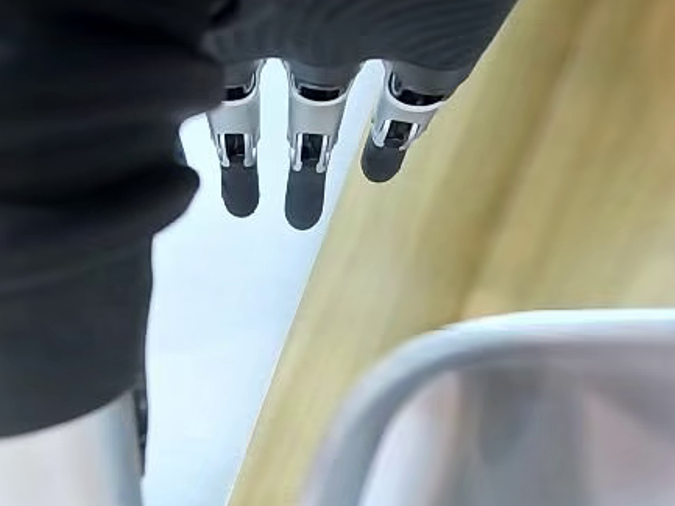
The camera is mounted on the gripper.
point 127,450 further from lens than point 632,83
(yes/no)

no

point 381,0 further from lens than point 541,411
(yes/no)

no

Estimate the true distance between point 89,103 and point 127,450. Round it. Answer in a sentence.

They're about 5 centimeters apart.

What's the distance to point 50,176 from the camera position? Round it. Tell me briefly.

Around 4 centimeters.

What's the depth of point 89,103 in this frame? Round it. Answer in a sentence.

It's roughly 4 centimeters from the lens.

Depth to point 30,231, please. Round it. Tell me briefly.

Maybe 4 centimeters.

